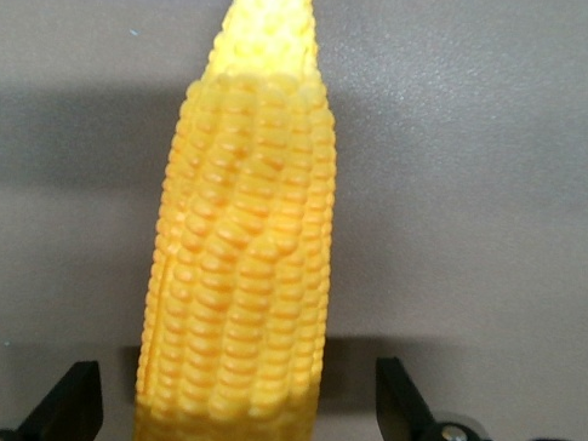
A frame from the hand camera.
<question>Could you check which is nearer to the camera, the yellow tapered corn cob located at x=245, y=267 or the point at x=43, y=129?</question>
<answer>yellow tapered corn cob located at x=245, y=267</answer>
<question>Could you check which is nearer to the camera, the point at x=64, y=208 or the point at x=303, y=196?</question>
<answer>point at x=303, y=196</answer>
<question>Could you check which is nearer to the camera, the point at x=317, y=302 or the point at x=108, y=216?</question>
<answer>point at x=317, y=302</answer>
<question>Estimate depth: the point at x=422, y=176. Use centimeters. Number only.</question>
<answer>14.4</answer>
<question>Give the depth of the point at x=137, y=309 relative to the camera. Use centimeters. Number only.</question>
<answer>15.1</answer>
